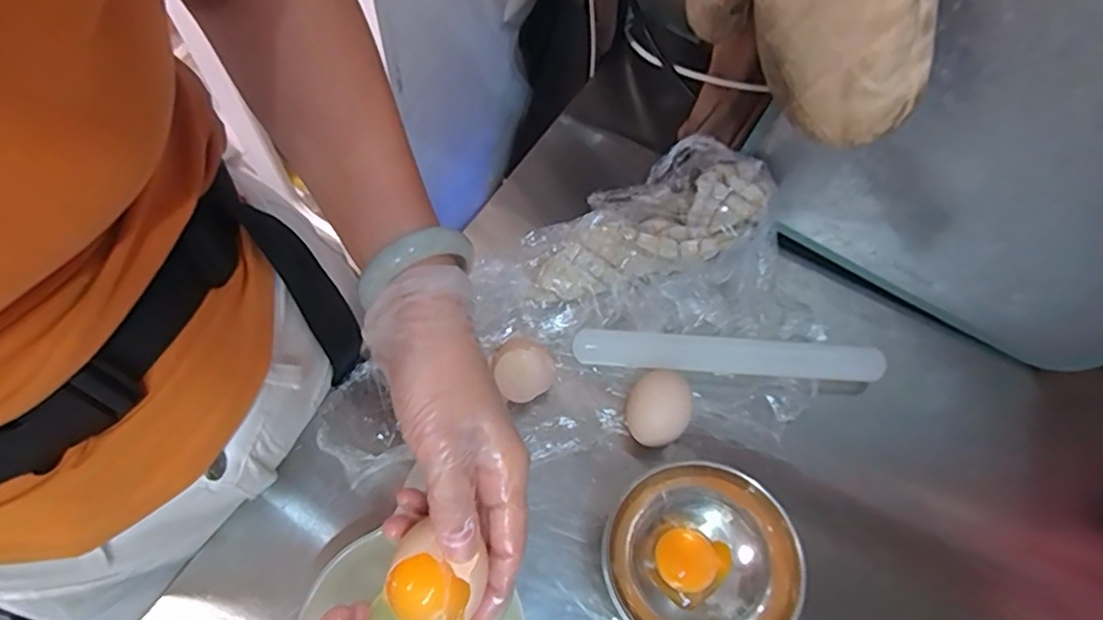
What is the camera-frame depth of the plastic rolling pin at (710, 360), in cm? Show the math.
Opposite edges: (571, 346), (886, 366)
Actual size parallel to the image plane ≈ 23.2 cm
Size in pixels = √((886 − 571)² + (366 − 346)²) = 316 px
Focal length ≈ 640 px
Distance = focal length × actual size / size in pixels = 640 × 23.2 / 316 = 47.0 cm
